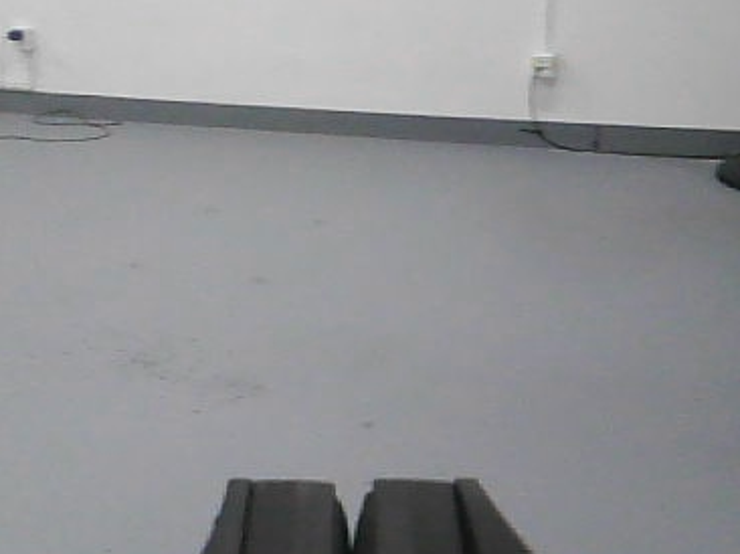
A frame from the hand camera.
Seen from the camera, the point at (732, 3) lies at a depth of 10.4 feet.
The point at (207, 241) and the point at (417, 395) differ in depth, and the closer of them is the point at (417, 395).
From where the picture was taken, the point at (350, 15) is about 11.4 feet away.
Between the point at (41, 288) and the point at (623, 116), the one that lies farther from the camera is the point at (623, 116).
